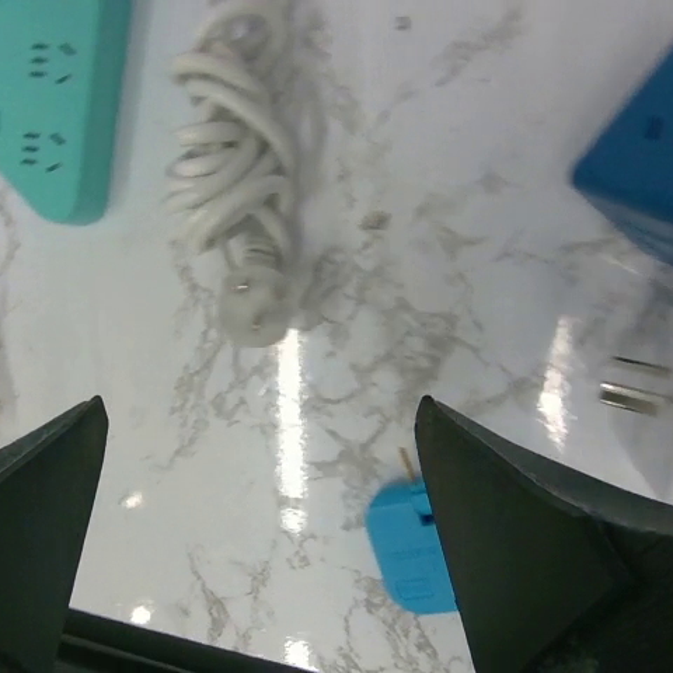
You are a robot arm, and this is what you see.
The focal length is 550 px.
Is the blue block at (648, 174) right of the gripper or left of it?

right

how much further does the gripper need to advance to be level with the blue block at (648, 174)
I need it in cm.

roughly 5.5 centimetres

